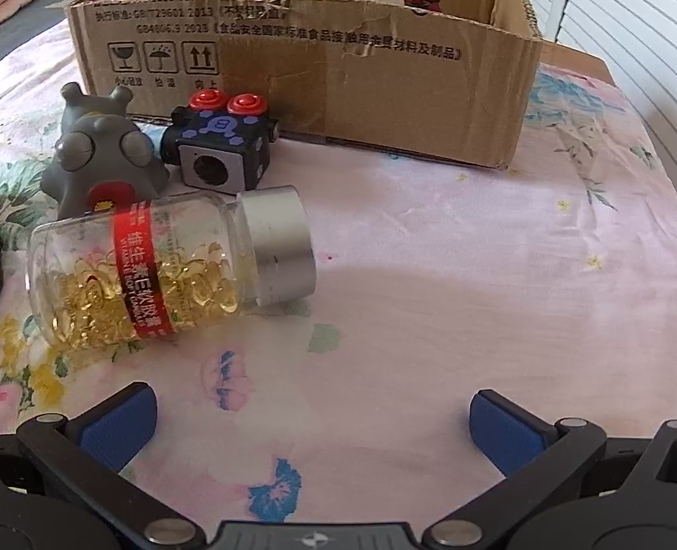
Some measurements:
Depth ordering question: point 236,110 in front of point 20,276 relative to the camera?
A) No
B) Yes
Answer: A
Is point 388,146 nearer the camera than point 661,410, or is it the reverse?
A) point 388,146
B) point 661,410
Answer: B
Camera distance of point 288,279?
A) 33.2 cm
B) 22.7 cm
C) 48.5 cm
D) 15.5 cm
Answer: D
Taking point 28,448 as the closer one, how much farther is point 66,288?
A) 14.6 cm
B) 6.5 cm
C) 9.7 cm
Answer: B
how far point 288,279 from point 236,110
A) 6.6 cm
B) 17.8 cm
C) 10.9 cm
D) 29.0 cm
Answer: C
